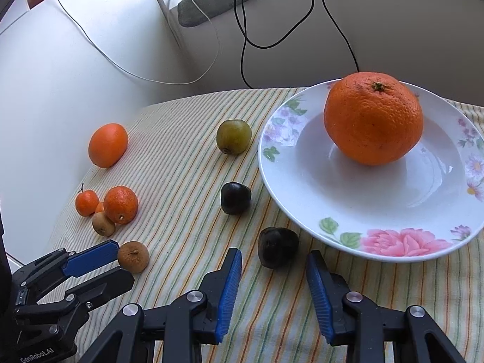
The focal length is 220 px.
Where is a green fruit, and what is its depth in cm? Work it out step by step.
Location: (233, 133)
Opposite edges: (232, 154), (235, 119)
Span in pixels = √((235 - 232)² + (154 - 119)²) = 35 px
Real span ≈ 3.2 cm
Depth = focal length × real span / span in pixels = 220 × 3.2 / 35 = 20.1 cm
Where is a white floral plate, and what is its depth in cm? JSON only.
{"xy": [417, 207], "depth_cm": 11.7}
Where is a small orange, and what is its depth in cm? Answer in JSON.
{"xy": [120, 201], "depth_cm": 17.3}
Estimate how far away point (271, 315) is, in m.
0.109
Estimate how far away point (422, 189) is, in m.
0.125
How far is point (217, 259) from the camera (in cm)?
14.1
